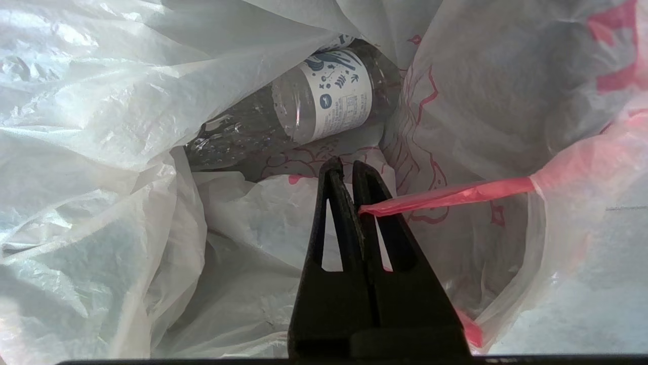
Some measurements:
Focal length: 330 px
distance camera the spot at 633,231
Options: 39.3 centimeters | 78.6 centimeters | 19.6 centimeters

39.3 centimeters

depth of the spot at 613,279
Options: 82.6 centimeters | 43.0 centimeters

43.0 centimeters

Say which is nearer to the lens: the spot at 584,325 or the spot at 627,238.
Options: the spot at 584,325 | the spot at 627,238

the spot at 627,238

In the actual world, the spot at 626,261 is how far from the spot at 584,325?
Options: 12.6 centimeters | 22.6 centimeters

12.6 centimeters

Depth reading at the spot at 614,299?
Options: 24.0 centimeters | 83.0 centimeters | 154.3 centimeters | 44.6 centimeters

44.6 centimeters

